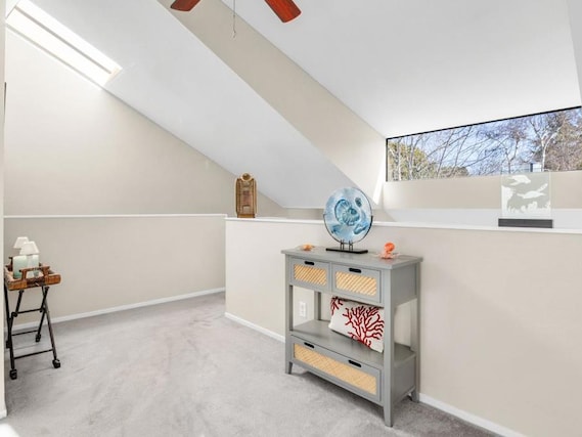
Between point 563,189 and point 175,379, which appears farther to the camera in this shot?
point 563,189

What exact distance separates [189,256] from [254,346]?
6.69 ft

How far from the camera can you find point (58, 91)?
14.9ft

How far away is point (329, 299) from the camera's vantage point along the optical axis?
8.81 feet

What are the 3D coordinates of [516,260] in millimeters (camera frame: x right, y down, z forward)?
(1111, 207, 1730)

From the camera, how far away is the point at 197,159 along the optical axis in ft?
18.6

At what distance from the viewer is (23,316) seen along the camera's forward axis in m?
3.56

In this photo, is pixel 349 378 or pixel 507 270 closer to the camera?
pixel 507 270

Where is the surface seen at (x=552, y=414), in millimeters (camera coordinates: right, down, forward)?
(1217, 912, 1623)

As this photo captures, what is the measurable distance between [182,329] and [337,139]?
263 centimetres

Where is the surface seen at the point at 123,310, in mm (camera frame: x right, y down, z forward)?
(-1907, 1050, 4149)

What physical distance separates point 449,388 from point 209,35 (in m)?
3.29

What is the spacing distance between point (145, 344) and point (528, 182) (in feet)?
10.1

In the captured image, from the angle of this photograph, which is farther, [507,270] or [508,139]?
[508,139]

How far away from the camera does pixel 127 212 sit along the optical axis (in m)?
5.12

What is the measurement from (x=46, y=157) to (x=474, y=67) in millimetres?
4849

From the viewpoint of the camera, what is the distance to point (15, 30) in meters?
4.22

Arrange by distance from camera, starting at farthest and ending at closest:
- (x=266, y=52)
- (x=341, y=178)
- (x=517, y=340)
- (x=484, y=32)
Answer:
(x=341, y=178) → (x=266, y=52) → (x=484, y=32) → (x=517, y=340)

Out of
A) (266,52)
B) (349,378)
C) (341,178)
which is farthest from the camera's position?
(341,178)

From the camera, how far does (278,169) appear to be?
5.13 m

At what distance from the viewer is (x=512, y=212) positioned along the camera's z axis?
72.3 inches

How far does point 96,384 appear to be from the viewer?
242 cm

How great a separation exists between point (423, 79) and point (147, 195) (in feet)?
13.0
